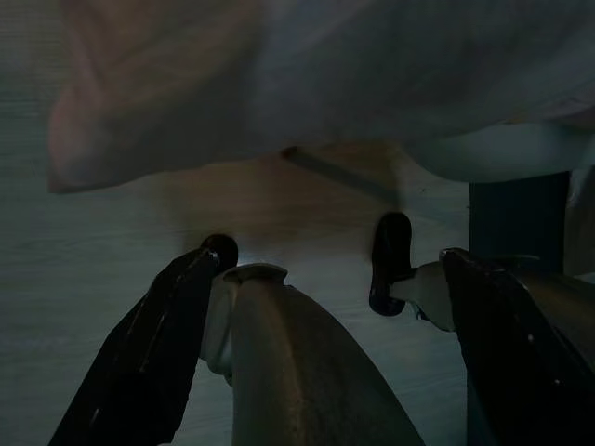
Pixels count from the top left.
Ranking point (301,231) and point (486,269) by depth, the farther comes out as point (301,231).
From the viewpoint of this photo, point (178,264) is 0.093 metres away.
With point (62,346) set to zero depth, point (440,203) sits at 0.137 metres.
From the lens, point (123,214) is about 0.572 metres away.
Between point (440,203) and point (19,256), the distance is 0.691 metres.
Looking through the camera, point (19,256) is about 0.542 metres away.
